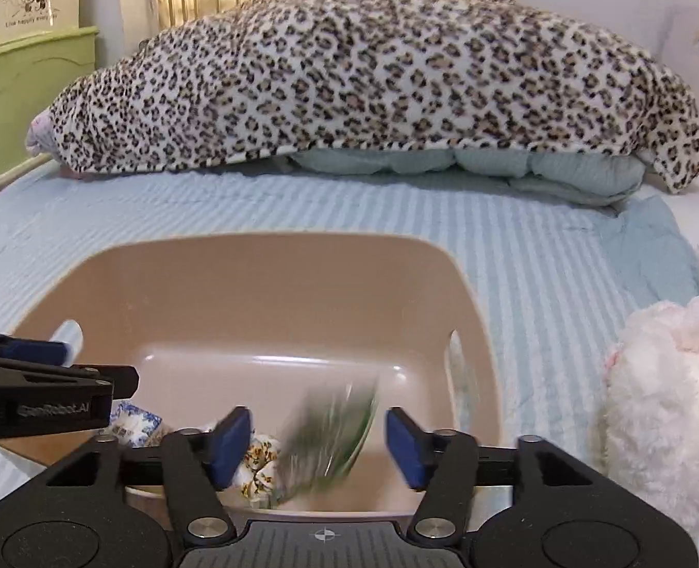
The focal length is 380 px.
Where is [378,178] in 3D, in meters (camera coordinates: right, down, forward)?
(0.053, -0.190, 0.672)

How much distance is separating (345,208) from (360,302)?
30.4 centimetres

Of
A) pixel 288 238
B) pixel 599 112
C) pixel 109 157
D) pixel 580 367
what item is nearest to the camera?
pixel 288 238

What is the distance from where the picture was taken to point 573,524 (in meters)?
0.05

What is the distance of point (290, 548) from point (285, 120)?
663 millimetres

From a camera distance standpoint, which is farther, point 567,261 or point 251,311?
point 567,261

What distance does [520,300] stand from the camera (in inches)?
15.24

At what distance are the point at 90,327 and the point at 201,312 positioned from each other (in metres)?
0.10

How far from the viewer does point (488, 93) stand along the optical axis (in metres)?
0.53

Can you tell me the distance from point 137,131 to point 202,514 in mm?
833

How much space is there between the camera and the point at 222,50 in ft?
1.98

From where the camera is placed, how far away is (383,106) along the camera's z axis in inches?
22.66

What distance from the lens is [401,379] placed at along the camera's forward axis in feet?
0.99

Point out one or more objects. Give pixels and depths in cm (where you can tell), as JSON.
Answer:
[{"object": "leopard-print blanket", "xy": [367, 78], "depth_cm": 55.6}, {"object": "green bin", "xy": [12, 98]}, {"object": "pale blue quilt", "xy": [470, 162], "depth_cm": 65.8}, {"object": "blue-and-white tissue packet", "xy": [135, 424], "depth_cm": 24.1}, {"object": "tan plastic basin", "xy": [273, 284], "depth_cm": 29.5}, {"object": "floral packet", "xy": [259, 463], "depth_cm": 22.0}]

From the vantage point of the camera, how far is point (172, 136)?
66.8 cm

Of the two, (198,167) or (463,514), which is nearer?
(463,514)

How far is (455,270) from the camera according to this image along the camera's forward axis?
0.23 metres

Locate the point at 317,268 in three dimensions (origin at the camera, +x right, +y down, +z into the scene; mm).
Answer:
(-24, -11, 286)
